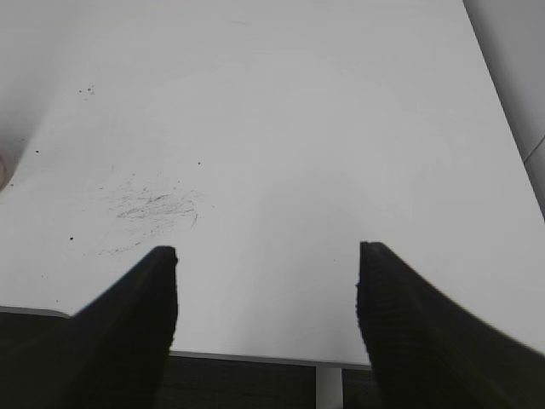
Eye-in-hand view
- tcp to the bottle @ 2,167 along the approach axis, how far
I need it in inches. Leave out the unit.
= 11.1
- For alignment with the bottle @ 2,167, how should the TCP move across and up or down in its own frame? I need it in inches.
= 9.9 left, then 3.0 down
